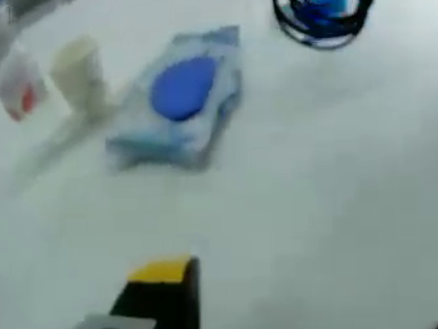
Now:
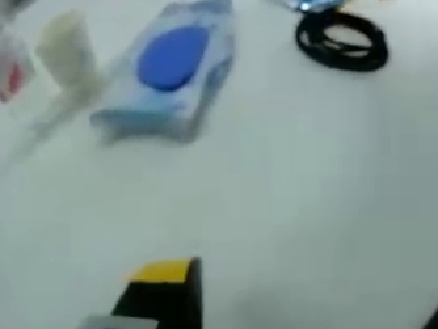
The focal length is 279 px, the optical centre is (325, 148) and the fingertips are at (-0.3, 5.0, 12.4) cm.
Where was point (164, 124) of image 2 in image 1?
[175, 154]
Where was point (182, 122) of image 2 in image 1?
[193, 154]
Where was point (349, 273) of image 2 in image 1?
[354, 291]
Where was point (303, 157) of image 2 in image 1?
[310, 188]
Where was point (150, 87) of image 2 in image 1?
[161, 116]
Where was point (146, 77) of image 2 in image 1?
[157, 107]
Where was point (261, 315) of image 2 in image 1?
out of view
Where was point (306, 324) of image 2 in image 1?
out of view
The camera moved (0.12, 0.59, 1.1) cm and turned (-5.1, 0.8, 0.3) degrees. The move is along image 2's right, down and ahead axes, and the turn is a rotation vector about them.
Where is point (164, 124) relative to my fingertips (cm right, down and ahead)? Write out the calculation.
In image 1: (175, 154)
Lens distortion: too large to triangulate
Depth by eye ≈ 20.1 cm
Right of the camera ≈ -13.1 cm
Down from the camera ≈ -2.0 cm
Offset = (right, down, depth) − fingertips = (-13.1, -2.0, 20.1) − (-0.3, 5.0, 12.4) = (-12.8, -7.0, 7.7) cm
Would closing now pinch that exact spot? no
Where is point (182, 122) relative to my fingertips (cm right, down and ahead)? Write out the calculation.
In image 1: (193, 154)
Lens distortion: too large to triangulate
Depth by eye ≈ 20.0 cm
Right of the camera ≈ -11.3 cm
Down from the camera ≈ -2.1 cm
Offset = (right, down, depth) − fingertips = (-11.3, -2.1, 20.0) − (-0.3, 5.0, 12.4) = (-11.0, -7.1, 7.6) cm
Would closing now pinch that exact spot? no
